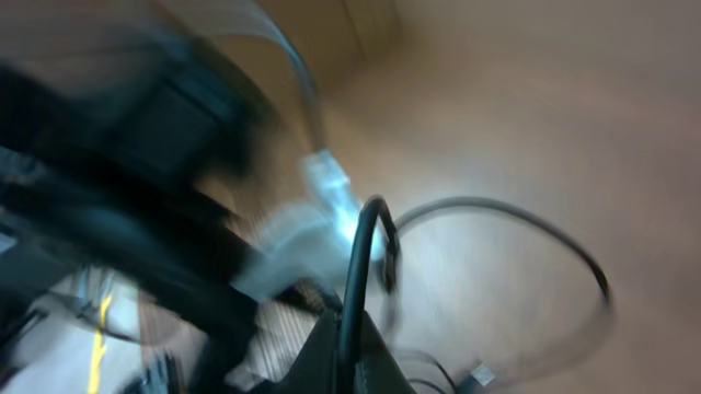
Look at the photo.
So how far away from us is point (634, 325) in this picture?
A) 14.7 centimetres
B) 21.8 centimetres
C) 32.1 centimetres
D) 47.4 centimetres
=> C
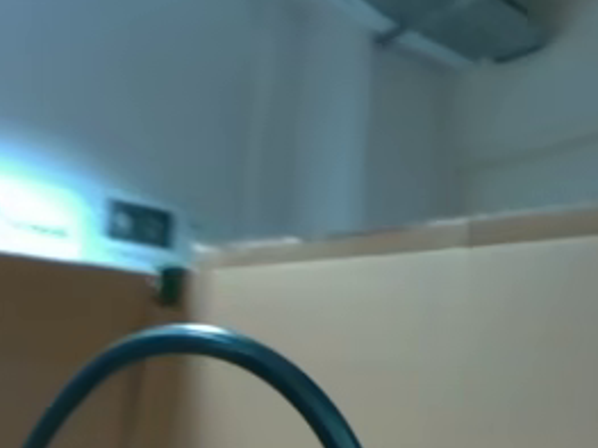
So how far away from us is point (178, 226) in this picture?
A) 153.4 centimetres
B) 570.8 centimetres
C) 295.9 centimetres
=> C
